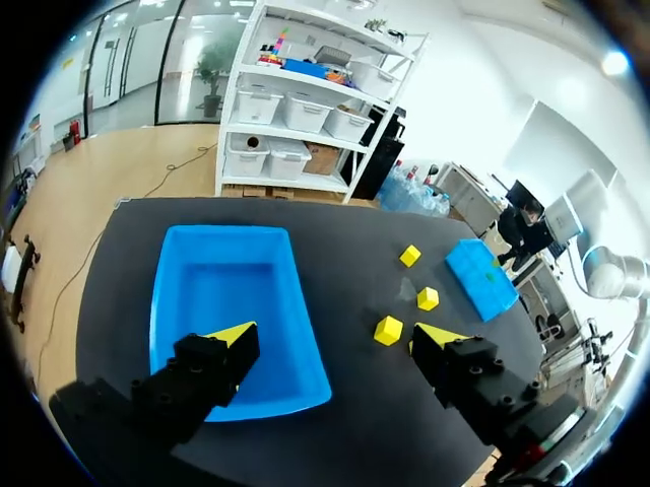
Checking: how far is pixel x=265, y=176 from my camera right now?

1.48 m

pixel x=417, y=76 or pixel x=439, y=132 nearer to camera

pixel x=417, y=76

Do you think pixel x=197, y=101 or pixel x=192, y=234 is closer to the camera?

pixel x=192, y=234

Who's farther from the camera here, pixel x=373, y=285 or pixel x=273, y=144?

pixel x=273, y=144

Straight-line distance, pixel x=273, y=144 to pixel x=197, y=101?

1.82 m

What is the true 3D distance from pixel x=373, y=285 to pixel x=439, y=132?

2.42 m

